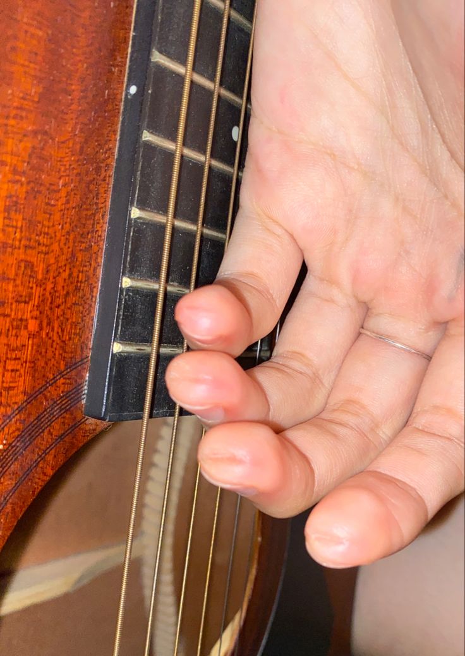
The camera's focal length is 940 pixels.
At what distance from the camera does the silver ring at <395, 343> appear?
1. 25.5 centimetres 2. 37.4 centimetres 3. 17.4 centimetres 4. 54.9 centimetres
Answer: 3.
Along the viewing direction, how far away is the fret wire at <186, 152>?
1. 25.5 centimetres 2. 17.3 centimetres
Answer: 2.
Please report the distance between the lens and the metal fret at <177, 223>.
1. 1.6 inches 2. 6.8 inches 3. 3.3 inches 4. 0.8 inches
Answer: 2.
